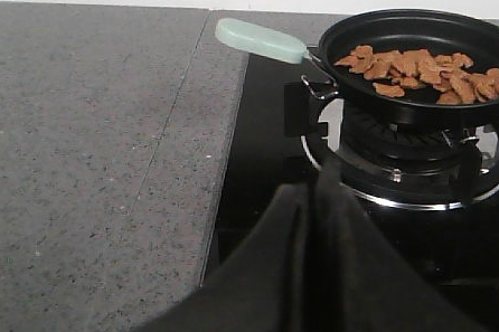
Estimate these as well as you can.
Is the pale-green handle seen at (261, 39) to your left, gripper-wise? Return a boolean. -> True
Tell me how much farther the gripper must advance to line up with the pale-green handle seen at (261, 39). (in millimetres) -> 268
Work out how far the black frying pan seen at (430, 65) is from the camera's viewpoint. (in millimetres) -> 430
Is the black frying pan seen at (430, 65) on the left or right of the gripper as seen in the photo? -> right
